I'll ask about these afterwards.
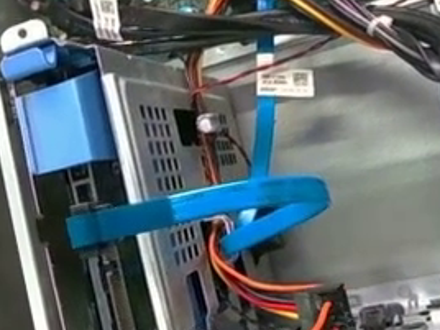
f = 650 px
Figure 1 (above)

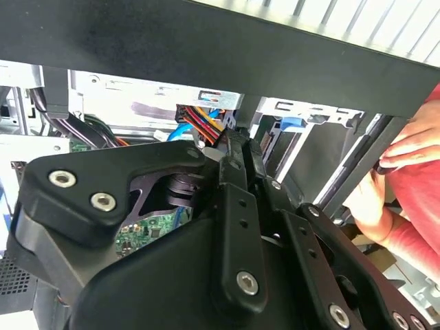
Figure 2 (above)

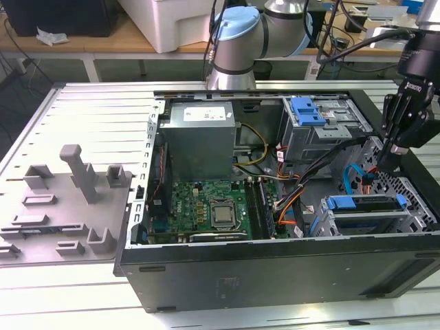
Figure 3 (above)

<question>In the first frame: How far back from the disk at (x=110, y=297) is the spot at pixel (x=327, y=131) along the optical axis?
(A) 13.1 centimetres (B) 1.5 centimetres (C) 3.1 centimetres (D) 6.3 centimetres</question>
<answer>A</answer>
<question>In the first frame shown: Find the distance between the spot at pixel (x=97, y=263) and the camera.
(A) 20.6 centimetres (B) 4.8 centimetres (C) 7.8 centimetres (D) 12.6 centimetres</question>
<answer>A</answer>
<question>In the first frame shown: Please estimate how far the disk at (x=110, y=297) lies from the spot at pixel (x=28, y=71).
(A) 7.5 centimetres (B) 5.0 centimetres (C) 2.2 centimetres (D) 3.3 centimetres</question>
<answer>A</answer>
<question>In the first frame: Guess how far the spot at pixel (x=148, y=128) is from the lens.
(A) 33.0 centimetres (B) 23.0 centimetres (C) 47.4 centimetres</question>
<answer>B</answer>
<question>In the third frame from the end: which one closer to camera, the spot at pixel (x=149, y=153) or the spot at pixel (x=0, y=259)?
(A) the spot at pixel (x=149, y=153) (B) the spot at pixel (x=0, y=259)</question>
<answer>A</answer>
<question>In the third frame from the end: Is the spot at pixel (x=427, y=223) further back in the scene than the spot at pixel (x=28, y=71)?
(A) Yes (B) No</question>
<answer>A</answer>
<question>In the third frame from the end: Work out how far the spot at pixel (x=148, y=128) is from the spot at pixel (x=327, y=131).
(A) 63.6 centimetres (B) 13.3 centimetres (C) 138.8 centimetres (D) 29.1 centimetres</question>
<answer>B</answer>
